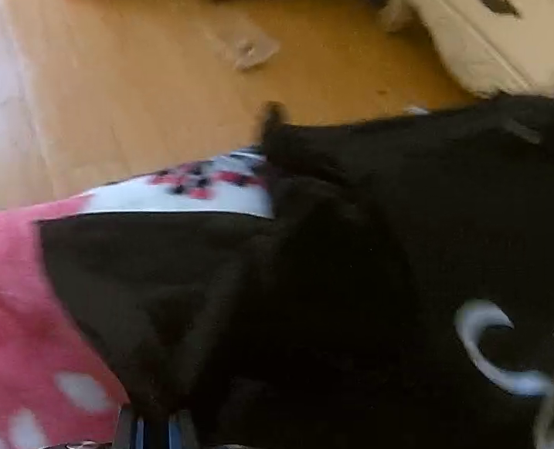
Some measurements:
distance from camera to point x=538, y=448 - 242 millimeters
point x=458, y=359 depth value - 254 millimeters
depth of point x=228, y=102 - 1042 millimeters
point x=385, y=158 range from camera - 322 millimeters
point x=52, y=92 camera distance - 988 millimeters
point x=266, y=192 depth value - 295 millimeters
